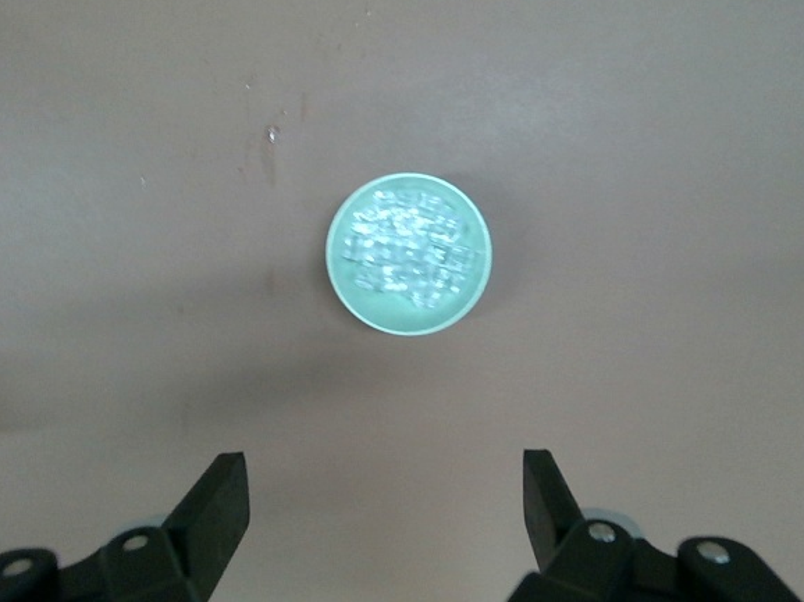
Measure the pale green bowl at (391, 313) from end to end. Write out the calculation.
True span ≈ 13.8 cm
Edge pixels: (326, 253), (491, 253)
Span in the image = 491 - 326 = 165 px
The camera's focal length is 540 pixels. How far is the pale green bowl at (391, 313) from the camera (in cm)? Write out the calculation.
Depth = focal length * true span / span in the image = 540 * 13.8 / 165 = 45.2 cm
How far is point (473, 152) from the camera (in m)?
0.482
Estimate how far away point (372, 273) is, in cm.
47.3
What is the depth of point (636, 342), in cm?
51.4
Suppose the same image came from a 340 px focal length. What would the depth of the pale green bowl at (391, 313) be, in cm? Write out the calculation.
Depth = focal length * true span / span in the image = 340 * 13.8 / 165 = 28.4 cm
